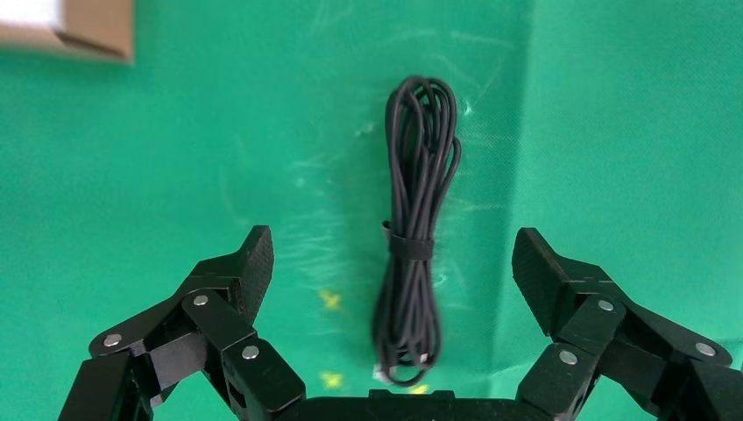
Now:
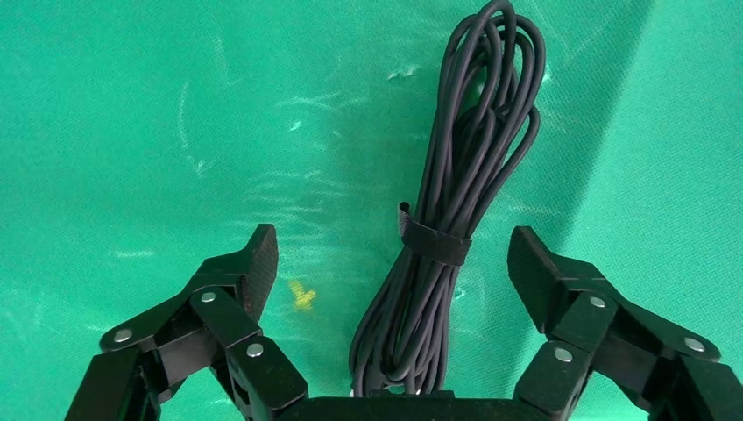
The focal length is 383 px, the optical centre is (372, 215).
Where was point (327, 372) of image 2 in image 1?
[359, 352]
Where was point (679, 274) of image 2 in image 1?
[607, 233]
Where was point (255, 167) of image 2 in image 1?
[278, 215]
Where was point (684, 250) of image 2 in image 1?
[606, 214]
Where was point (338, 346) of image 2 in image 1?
[363, 331]
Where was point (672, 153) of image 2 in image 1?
[576, 145]
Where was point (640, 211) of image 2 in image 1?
[563, 192]
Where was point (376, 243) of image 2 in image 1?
[373, 252]
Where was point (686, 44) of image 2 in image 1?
[563, 66]
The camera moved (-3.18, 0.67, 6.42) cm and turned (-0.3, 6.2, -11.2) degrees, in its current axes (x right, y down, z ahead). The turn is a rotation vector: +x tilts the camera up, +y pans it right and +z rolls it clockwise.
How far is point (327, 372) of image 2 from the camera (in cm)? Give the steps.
Match in image 1: (359, 352)
Lens distortion: small
With the camera's turn undone = (359, 352) rotated by (0.3, -6.2, 11.2) degrees = (291, 342)
Shift in x = 291 − 327 = -36 px
Pixels from centre = 291 − 372 = -81 px
Depth = (focal length × move right − pixels from centre × move ahead) / shift = (383 × (-3.18) − (-81) × 6.42) / (-36) = (-1217.94 − (-520.02)) / (-36) = -697.92 / (-36) = 19.4 cm
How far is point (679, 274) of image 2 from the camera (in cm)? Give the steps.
Match in image 1: (607, 233)
Lens distortion: small
With the camera's turn undone = (607, 233) rotated by (0.3, -6.2, 11.2) degrees = (546, 269)
Shift in x = 546 − 679 = -133 px
Pixels from centre = 546 − 372 = 174 px
Depth = (focal length × move right − pixels from centre × move ahead) / shift = (383 × (-3.18) − 174 × 6.42) / (-133) = (-1217.94 − 1117.08) / (-133) = -2335.02 / (-133) = 17.6 cm
